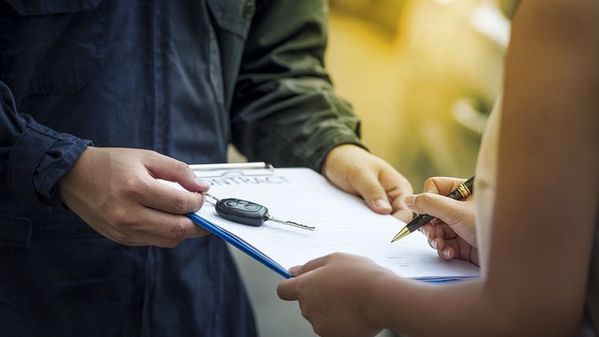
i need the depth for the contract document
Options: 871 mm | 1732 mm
871 mm
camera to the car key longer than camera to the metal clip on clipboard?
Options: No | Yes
No
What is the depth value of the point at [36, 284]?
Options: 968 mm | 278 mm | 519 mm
968 mm
